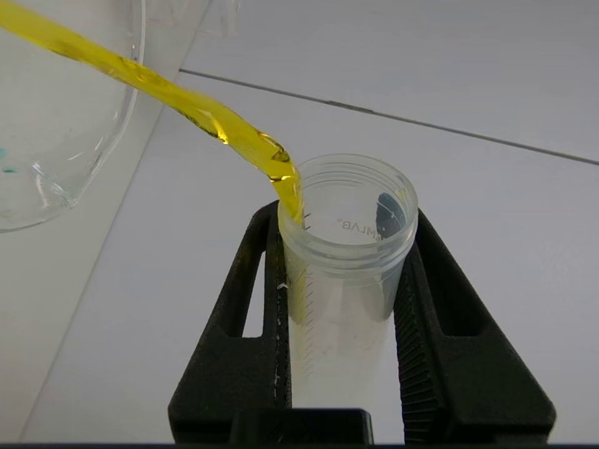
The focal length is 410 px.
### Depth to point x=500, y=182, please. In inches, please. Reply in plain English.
15 in, roughly.

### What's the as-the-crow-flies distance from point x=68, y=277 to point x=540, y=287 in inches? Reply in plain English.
15 in or so.

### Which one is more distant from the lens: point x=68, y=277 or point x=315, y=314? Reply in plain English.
Point x=68, y=277 sits farther back.

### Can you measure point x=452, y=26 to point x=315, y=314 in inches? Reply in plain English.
My estimate is 16 in.

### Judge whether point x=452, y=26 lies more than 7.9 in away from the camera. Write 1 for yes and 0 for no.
1

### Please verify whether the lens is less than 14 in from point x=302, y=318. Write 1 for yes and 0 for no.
1

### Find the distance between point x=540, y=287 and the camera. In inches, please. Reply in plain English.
I'd estimate 13 in.

